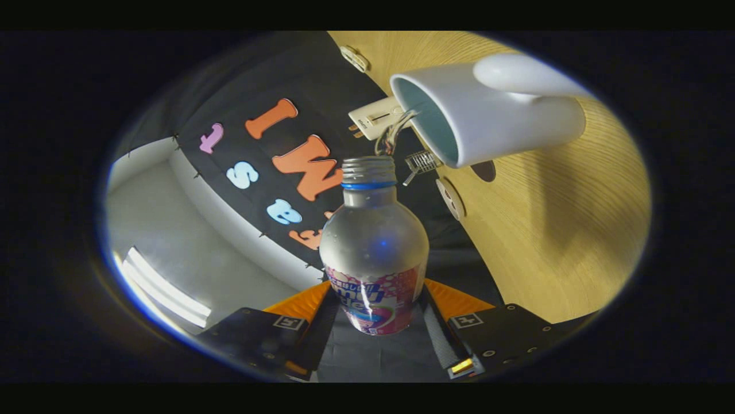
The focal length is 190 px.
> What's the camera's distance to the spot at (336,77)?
approximately 57.2 cm
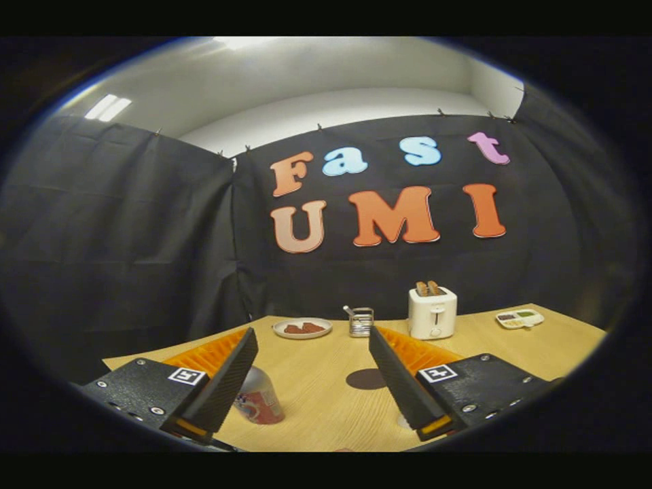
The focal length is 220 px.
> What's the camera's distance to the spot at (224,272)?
approximately 112.2 cm
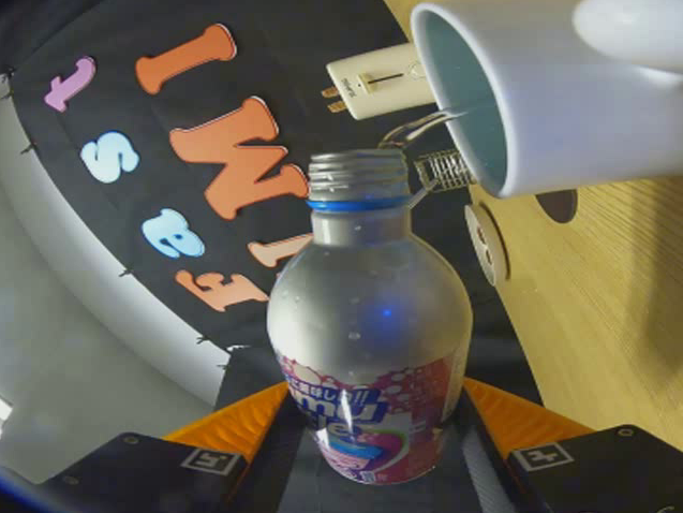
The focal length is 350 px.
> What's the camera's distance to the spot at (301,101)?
approximately 75.5 cm
